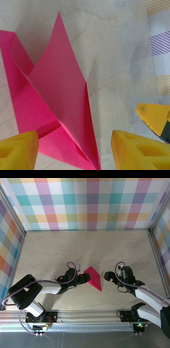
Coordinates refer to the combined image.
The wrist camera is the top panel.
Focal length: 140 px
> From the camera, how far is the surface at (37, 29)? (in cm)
approximately 13.7 cm
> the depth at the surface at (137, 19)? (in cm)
approximately 45.2 cm
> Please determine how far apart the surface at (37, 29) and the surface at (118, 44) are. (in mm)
approximately 207 mm
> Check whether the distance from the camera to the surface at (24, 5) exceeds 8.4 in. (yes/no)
no
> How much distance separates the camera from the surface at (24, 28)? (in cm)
approximately 12.6 cm
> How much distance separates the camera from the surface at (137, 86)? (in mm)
approximately 370 mm
